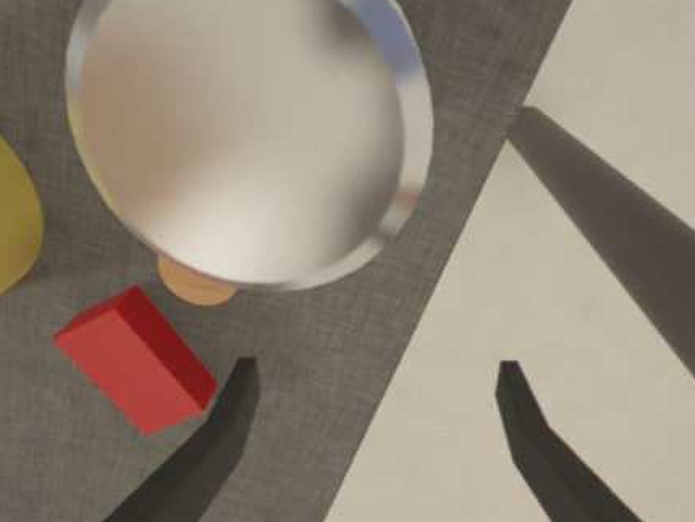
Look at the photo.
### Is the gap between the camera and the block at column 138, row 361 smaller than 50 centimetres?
yes

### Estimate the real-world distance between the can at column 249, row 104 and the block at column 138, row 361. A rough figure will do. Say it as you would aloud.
twenty centimetres

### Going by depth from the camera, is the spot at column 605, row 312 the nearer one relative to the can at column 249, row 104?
no

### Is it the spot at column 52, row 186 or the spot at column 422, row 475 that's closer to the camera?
the spot at column 52, row 186

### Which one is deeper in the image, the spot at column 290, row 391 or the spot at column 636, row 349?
the spot at column 636, row 349

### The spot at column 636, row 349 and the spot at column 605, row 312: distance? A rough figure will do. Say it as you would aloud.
sixteen centimetres

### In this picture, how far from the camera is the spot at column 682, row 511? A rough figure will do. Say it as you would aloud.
one hundred fifty-eight centimetres

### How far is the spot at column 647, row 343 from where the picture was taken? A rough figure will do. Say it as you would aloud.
one hundred thirty-one centimetres

